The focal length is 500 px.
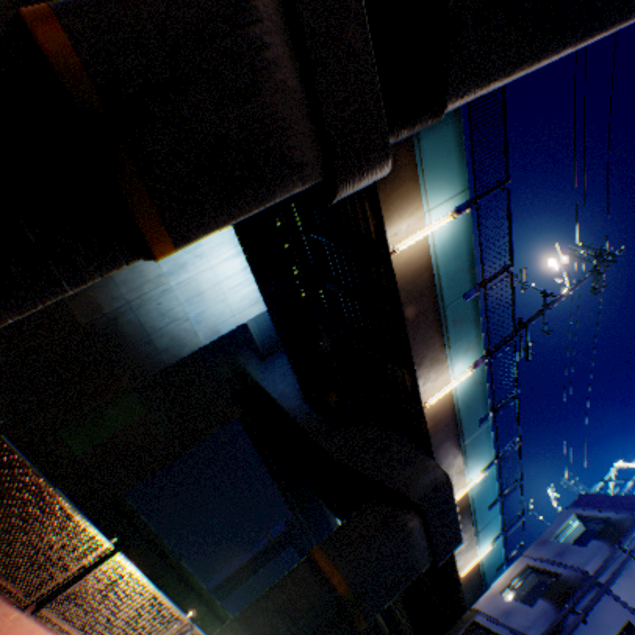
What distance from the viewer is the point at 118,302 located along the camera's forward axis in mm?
17498

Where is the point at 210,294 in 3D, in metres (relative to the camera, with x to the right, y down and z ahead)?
(-3.84, -0.84, 19.11)

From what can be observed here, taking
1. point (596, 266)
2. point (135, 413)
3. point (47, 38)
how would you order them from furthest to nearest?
point (135, 413) > point (596, 266) > point (47, 38)

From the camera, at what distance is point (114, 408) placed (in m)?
21.3

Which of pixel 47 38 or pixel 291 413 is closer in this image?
pixel 47 38

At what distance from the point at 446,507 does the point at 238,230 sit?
34.4 ft

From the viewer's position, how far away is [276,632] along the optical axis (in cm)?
1330

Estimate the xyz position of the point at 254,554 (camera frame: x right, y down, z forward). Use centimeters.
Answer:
(-702, 2748, 5887)

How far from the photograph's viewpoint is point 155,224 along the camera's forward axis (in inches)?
294

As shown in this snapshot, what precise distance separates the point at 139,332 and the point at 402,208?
445 inches

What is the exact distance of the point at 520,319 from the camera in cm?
1638

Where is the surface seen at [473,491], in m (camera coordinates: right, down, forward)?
(5.70, 6.32, 17.53)

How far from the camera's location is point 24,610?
22.8ft

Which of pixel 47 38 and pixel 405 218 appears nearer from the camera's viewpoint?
pixel 47 38

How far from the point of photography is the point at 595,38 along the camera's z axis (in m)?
11.1

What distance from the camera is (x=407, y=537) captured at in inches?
580

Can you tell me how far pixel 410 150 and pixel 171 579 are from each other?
989 inches

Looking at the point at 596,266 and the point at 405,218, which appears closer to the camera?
the point at 405,218

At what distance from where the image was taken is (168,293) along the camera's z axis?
59.9ft

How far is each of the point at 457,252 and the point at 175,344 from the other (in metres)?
11.4

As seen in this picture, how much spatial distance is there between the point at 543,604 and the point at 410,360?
10175 millimetres

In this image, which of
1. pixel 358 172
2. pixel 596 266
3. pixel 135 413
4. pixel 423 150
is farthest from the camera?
pixel 135 413

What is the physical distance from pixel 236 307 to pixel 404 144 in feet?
37.1
